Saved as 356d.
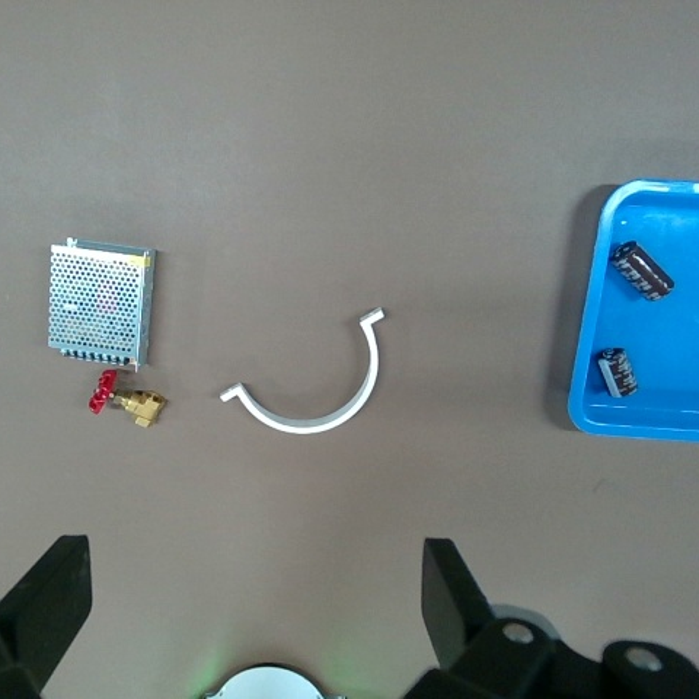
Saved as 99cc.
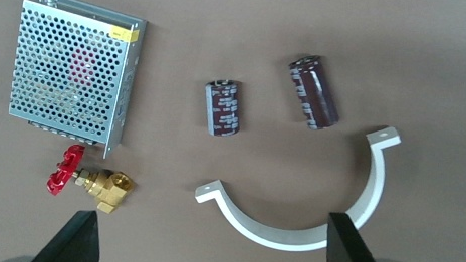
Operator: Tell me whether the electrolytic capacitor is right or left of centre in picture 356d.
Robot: right
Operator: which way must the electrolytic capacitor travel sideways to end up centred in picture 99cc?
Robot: left
